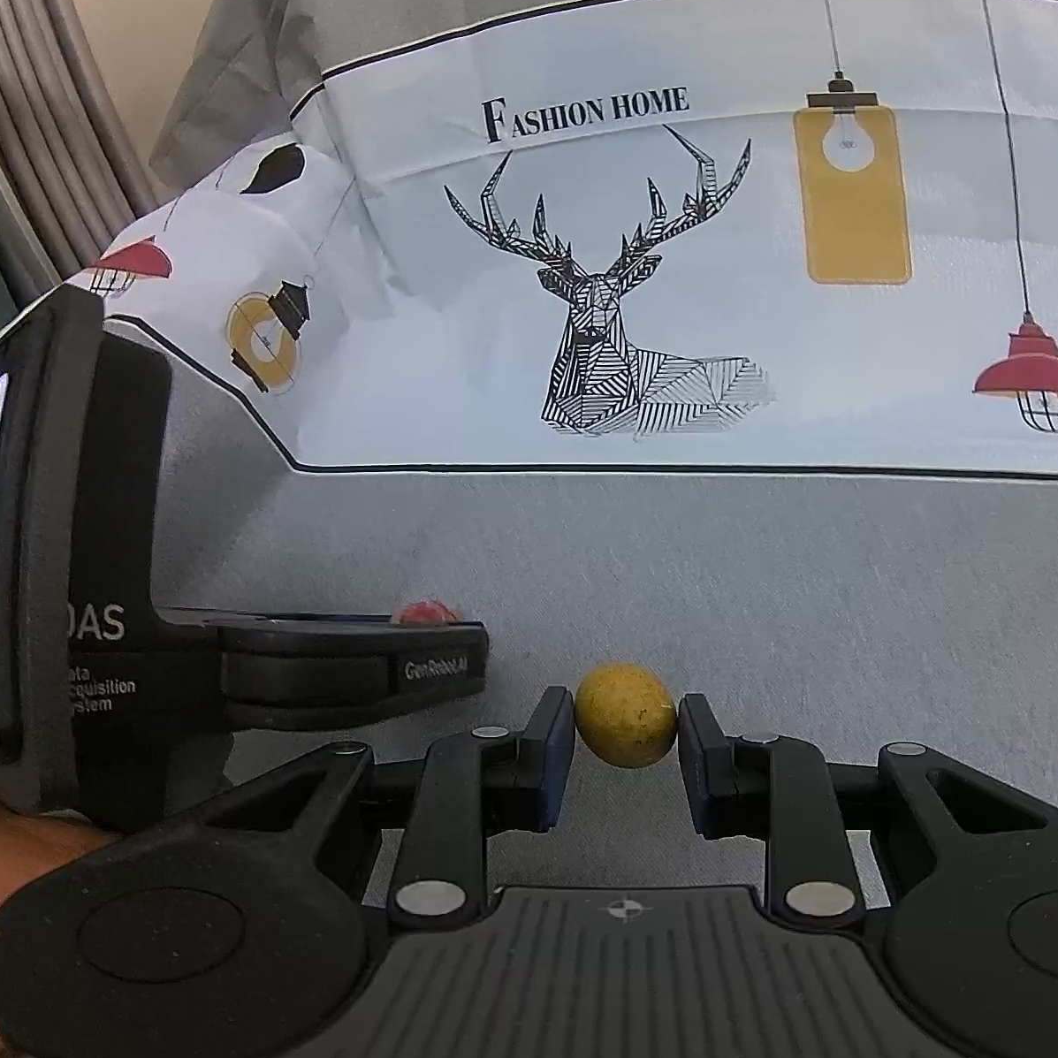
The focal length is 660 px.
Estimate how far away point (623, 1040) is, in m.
0.04
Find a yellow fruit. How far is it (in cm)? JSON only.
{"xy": [625, 715], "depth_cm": 13.8}
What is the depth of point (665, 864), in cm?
20.3
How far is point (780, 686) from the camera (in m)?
0.24
